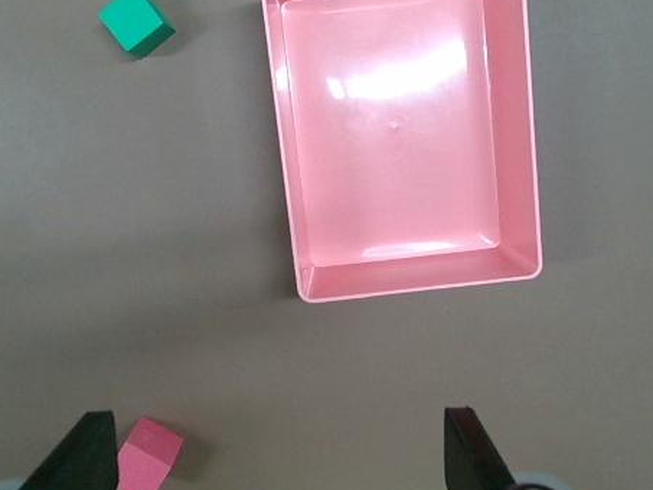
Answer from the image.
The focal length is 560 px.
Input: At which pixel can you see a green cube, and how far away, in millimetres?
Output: (134, 20), 549 millimetres
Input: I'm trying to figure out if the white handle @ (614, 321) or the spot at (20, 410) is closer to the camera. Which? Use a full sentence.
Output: I can't see the white handle here.
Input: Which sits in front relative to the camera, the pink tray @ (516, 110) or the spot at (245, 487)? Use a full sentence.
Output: Of the pink tray @ (516, 110) and the spot at (245, 487), the camera is closer to the pink tray @ (516, 110).
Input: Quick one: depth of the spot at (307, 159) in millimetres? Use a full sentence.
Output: The z-distance from the camera to the spot at (307, 159) is 625 millimetres.
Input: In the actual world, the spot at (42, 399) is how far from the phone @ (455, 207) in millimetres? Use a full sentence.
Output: I can't see the phone here.
